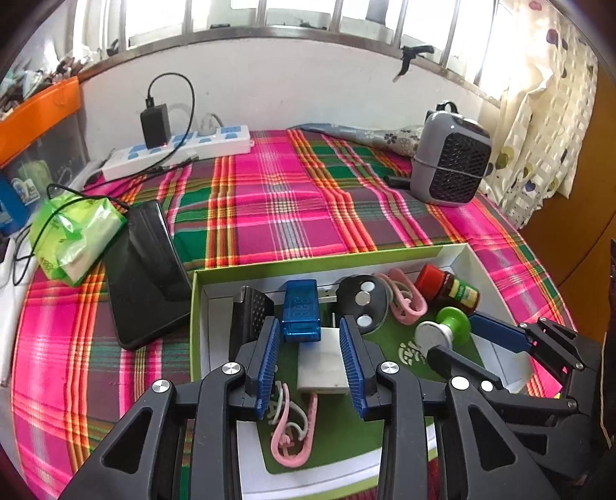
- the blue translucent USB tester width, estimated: 2cm.
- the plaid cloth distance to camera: 25cm.
